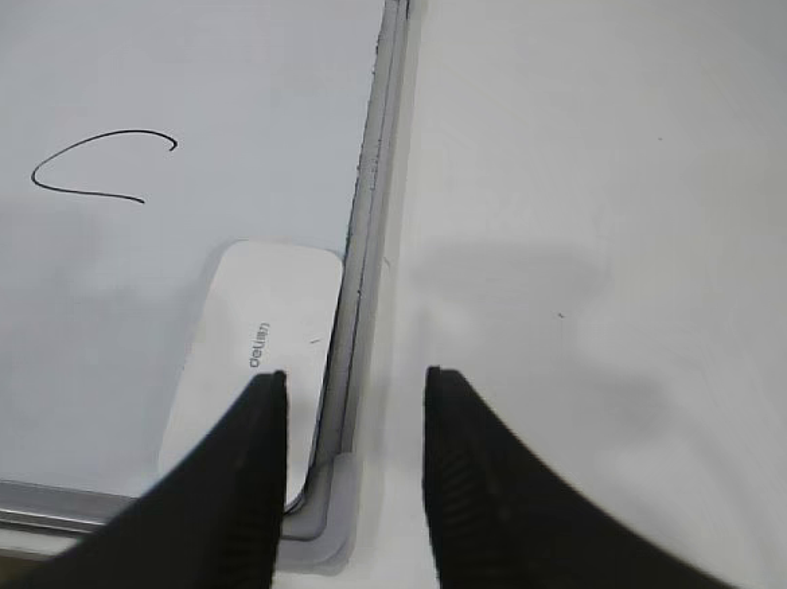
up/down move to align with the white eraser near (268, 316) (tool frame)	0.07 m down
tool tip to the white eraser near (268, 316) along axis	0.17 m
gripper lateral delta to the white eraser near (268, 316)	0.04 m to the left
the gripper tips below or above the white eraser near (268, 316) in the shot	below
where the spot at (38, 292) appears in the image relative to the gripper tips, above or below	above
